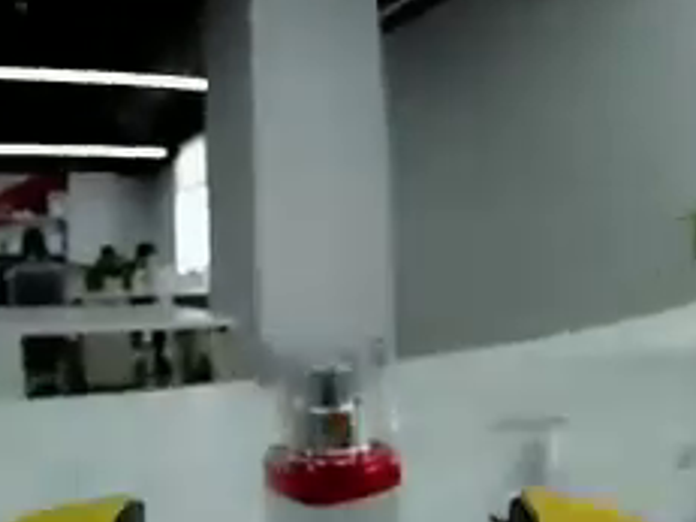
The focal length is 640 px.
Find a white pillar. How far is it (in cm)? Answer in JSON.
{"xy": [296, 98], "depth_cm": 292.9}
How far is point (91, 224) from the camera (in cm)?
492.9
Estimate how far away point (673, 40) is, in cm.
235.4
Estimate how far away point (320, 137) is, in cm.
296.0
